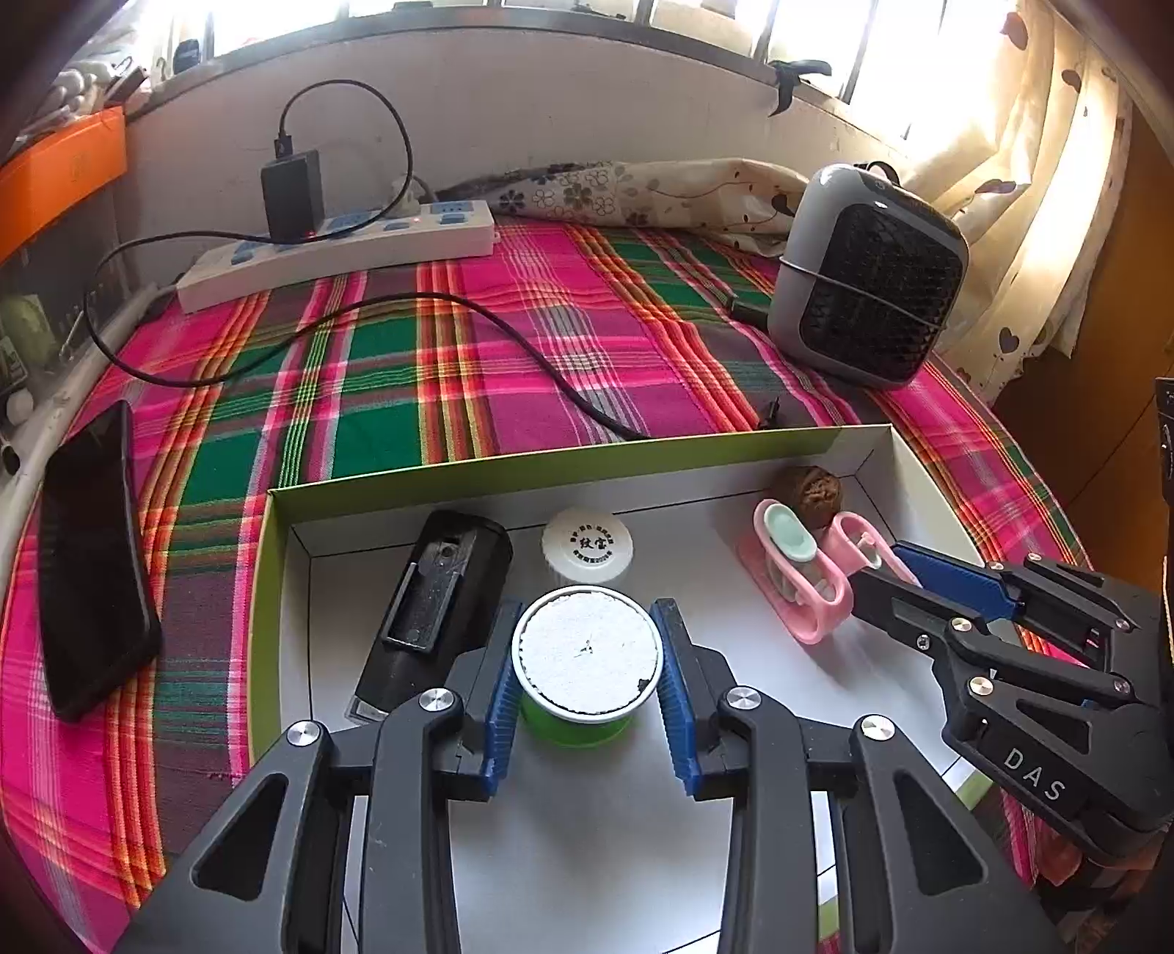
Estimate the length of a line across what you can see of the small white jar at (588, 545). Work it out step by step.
Physical size ≈ 2.7 cm
Opposite edges: (540, 544), (632, 547)
Size in pixels = √((632 − 540)² + (547 − 544)²) = 92 px
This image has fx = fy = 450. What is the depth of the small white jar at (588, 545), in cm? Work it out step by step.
Distance from the camera = focal length × physical size ÷ size in pixels = 450 × 2.7 ÷ 92 = 13.2 cm
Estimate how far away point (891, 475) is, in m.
0.173
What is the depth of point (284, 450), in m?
0.158
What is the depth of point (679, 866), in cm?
9.1
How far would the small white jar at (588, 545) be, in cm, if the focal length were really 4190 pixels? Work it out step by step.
Distance from the camera = focal length × physical size ÷ size in pixels = 4190 × 2.7 ÷ 92 = 123.0 cm
